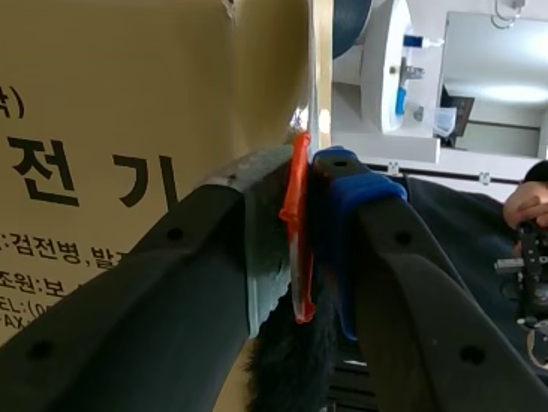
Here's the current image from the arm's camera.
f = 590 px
Question: Pixel (29,59) is it farther from camera than pixel (421,27)? Write 1 for yes and 0 for no.
Answer: 0

Question: How far off is pixel (394,95) from whoever took this picture?
Answer: 96.5 inches

Question: How far apart are pixel (421,27) and pixel (83,17) in real space, point to point?
Answer: 107.2 inches

Question: In this picture, how far from the camera is pixel (448,131)?
Answer: 101.3 inches

Question: What is the distance between the camera and pixel (156,400)?
Answer: 2.9 inches

Question: what's the real distance pixel (448,131) to pixel (29,59)
Answer: 102.2 inches

